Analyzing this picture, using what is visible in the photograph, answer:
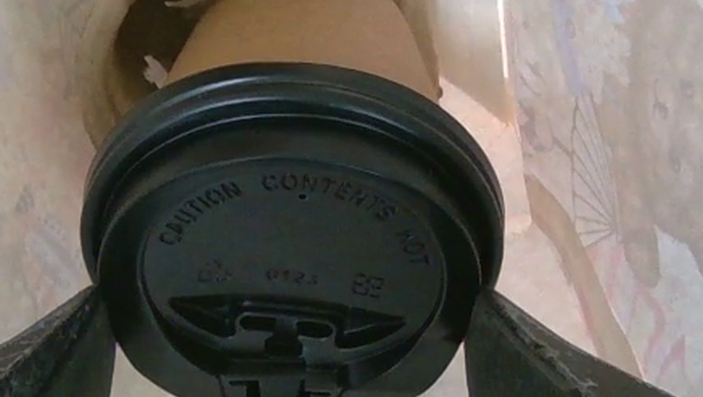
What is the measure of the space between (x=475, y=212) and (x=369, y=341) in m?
0.04

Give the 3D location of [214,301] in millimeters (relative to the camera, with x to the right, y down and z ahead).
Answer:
(-28, 21, 139)

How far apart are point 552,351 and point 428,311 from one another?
0.04 m

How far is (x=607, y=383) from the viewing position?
9.5 centimetres

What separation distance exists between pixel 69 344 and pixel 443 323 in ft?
0.23

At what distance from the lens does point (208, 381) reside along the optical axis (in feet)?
0.48

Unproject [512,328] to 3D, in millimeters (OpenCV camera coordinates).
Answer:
(27, 22, 119)

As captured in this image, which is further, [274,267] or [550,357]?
[274,267]

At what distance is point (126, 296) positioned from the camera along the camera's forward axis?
13.6cm

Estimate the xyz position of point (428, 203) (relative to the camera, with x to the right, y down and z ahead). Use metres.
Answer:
(0.014, 0.001, 0.125)

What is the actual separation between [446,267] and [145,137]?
0.06 metres

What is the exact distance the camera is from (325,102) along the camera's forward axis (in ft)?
0.41

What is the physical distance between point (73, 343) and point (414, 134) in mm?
69

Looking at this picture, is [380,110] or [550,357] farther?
[380,110]

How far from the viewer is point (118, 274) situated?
5.25 inches

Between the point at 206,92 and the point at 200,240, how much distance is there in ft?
0.09

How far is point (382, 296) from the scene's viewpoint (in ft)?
0.45

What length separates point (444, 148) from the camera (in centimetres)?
12.8

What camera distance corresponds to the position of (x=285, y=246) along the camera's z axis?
132mm

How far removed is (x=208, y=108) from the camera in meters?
0.12

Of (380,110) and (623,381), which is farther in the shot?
(380,110)
